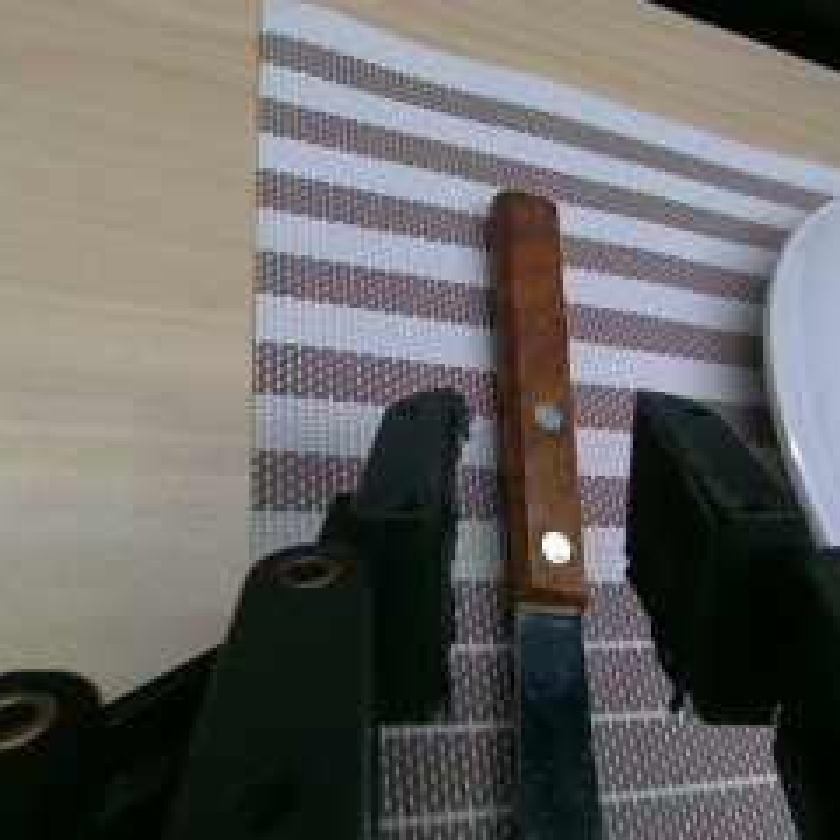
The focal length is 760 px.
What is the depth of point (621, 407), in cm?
17.0
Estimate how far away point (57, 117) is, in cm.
14.9
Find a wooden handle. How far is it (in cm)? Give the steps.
Position in the image: (537, 404)
Opposite edges: (501, 403), (570, 398)
Span in the image = sqrt((570 - 501)^2 + (403 - 398)^2) = 69 px
Actual span ≈ 1.4 cm
Depth = focal length * actual span / span in the image = 760 * 1.4 / 69 = 15.4 cm
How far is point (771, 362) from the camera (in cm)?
17.1
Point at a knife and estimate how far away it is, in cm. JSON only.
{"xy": [558, 803], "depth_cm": 11.7}
